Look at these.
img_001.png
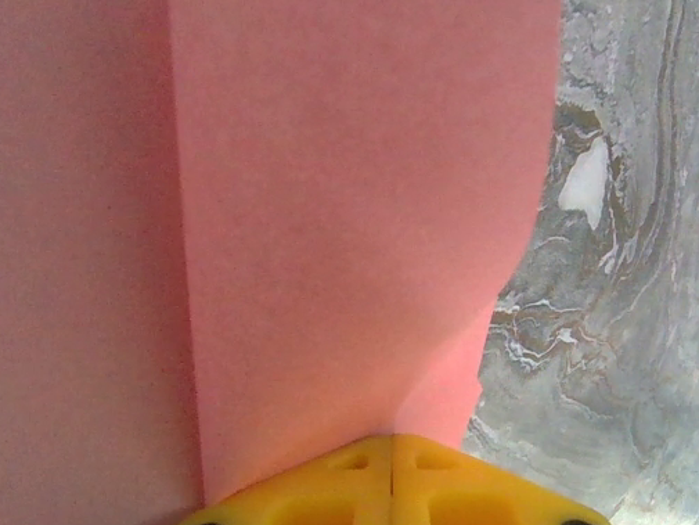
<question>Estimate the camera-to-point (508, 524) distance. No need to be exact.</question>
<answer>66 millimetres</answer>
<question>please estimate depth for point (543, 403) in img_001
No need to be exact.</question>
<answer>131 millimetres</answer>
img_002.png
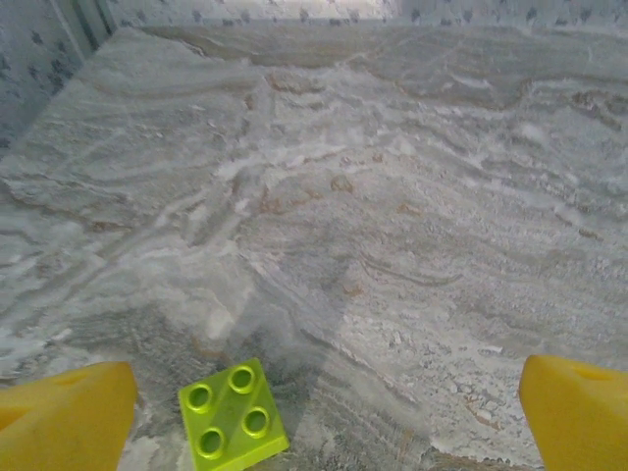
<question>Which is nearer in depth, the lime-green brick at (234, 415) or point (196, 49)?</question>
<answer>the lime-green brick at (234, 415)</answer>
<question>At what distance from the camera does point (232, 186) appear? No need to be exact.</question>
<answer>241 millimetres</answer>
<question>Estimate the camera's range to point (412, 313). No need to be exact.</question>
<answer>183 millimetres</answer>
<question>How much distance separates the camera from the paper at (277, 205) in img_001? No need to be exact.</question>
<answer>62 millimetres</answer>
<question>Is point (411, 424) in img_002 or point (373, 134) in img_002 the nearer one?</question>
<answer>point (411, 424) in img_002</answer>
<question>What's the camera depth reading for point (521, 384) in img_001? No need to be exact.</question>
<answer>120 millimetres</answer>
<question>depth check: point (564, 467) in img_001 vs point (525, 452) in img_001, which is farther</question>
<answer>point (564, 467) in img_001</answer>
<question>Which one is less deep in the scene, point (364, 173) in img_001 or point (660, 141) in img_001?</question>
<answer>point (364, 173) in img_001</answer>
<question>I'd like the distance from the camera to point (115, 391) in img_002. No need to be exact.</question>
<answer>87 millimetres</answer>
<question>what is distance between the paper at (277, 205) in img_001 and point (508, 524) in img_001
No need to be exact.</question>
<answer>48 millimetres</answer>
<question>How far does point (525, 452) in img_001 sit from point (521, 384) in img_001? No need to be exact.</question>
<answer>24 millimetres</answer>
